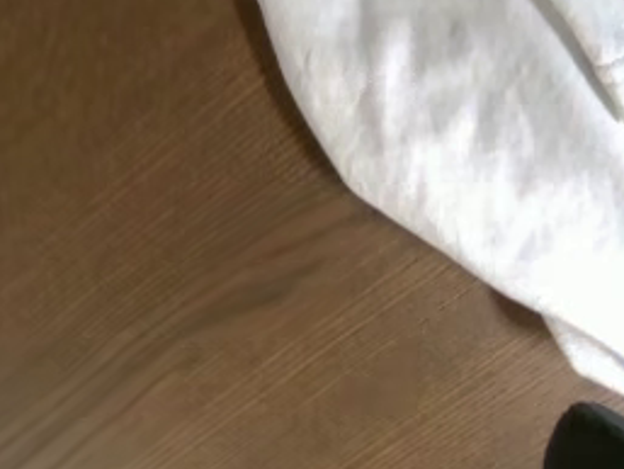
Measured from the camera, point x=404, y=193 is 26.9 cm away.
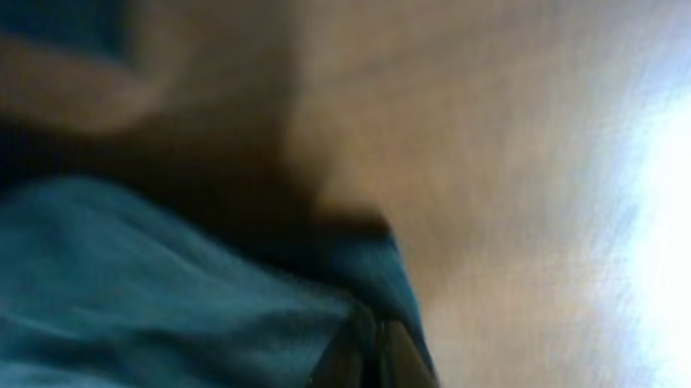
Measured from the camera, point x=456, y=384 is 19.0 cm away.
